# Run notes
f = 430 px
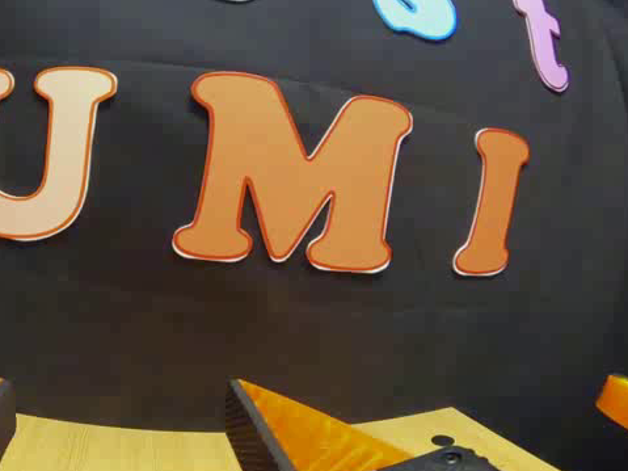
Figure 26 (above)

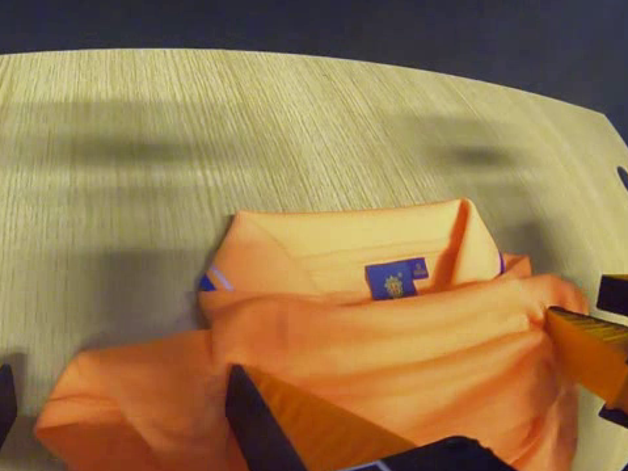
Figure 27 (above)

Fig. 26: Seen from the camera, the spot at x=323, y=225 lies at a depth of 65.9 centimetres.
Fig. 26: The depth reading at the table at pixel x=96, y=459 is 52.4 centimetres.
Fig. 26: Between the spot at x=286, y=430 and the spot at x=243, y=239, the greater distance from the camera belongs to the spot at x=243, y=239.
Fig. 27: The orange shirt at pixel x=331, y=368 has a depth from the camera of 20.4 centimetres.
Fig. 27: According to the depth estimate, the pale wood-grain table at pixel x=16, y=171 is 19.9 centimetres from the camera.
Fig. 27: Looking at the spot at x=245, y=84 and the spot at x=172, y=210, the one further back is the spot at x=245, y=84.
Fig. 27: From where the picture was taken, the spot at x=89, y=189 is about 21.3 centimetres away.
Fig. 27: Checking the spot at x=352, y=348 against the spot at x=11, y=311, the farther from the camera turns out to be the spot at x=352, y=348.
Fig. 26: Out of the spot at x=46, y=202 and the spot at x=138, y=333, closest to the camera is the spot at x=46, y=202.
